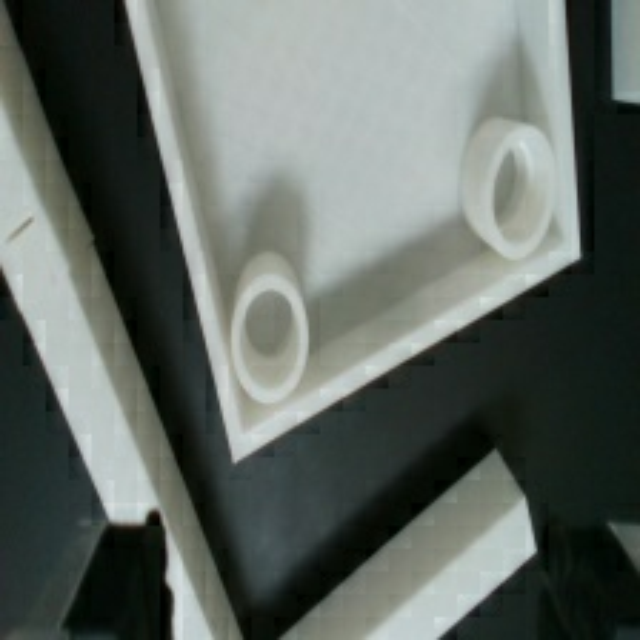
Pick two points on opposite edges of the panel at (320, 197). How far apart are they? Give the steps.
Actual span ≈ 16.8 cm
Opposite edges: (181, 231), (573, 138)
Apparent span = √((573 − 181)² + (231 − 138)²) = 403 px
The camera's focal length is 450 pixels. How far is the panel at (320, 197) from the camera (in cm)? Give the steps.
Depth = focal length × actual span / apparent span = 450 × 16.8 / 403 = 18.8 cm
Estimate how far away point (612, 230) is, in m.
0.24
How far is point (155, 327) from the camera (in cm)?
21.2
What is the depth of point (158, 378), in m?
0.22
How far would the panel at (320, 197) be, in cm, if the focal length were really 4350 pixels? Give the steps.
Depth = focal length × actual span / apparent span = 4350 × 16.8 / 403 = 181.3 cm
